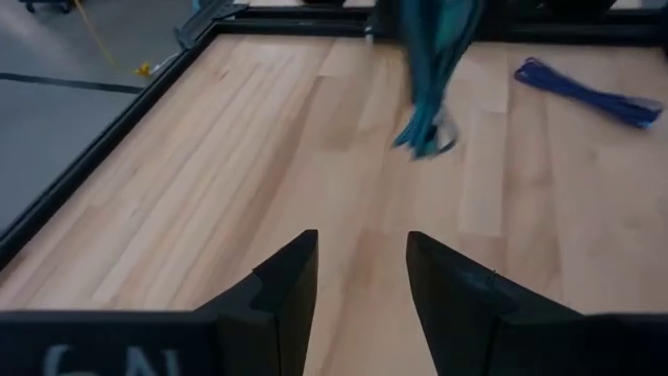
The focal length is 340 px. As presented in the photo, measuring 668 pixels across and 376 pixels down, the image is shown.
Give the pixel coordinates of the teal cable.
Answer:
(430,73)

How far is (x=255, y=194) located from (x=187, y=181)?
0.099 metres

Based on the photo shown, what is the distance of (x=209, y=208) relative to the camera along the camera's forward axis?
0.399m

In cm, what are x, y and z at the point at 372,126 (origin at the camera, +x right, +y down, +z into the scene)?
(4.7, -8.6, 45.2)

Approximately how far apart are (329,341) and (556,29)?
559 millimetres

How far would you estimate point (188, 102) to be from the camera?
0.540m

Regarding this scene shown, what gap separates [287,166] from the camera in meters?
0.427

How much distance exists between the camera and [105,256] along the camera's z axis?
0.373 metres

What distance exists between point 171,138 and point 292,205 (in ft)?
0.766

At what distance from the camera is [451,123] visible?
43.9 cm

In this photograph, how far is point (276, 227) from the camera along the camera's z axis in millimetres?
372

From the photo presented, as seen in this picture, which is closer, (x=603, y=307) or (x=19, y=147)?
(x=603, y=307)

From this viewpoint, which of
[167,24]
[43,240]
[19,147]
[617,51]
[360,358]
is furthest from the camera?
[167,24]

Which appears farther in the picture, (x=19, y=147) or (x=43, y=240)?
(x=19, y=147)

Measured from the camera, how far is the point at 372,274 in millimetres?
326

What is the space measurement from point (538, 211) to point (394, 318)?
18.8 centimetres

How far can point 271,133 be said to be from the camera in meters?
0.469

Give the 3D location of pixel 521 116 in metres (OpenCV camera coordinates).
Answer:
(0.239, -0.097, 0.434)
